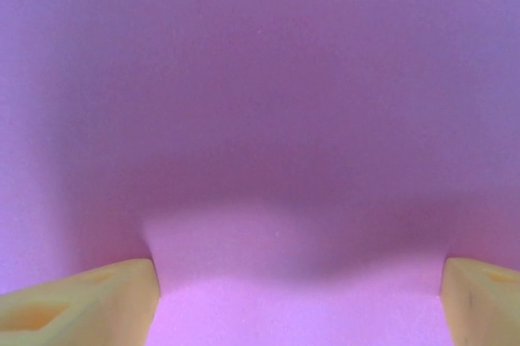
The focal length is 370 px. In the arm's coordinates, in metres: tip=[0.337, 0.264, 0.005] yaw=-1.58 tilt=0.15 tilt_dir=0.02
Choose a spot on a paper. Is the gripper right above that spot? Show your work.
Paper: at (296, 79)
Spot straight below the gripper: (298, 275)
Error right in the picture: about 0.000 m
Error up in the picture: about 0.051 m
Picture right, in the arm's axes = (cos(yaw), sin(yaw)) = (cos(-1.58), sin(-1.58)) = (-0.009, -1.000)
Picture up, in the arm's axes = (-sin(yaw), cos(yaw)) = (1.000, -0.009)
Move = error right * picture right + error up * picture up = 0.000 * (-0.009, -1.000) + 0.051 * (1.000, -0.009) = (0.051, 0.000) m
Target = tip + move = (0.337, 0.264) + (0.051, 0.000) = (0.388, 0.264) m
Distance to move = sqrt(0.051^2 + 0.000^2) = 0.051 m
Lined up (within 0.02 m)? 0.051 >= 0.02, so no
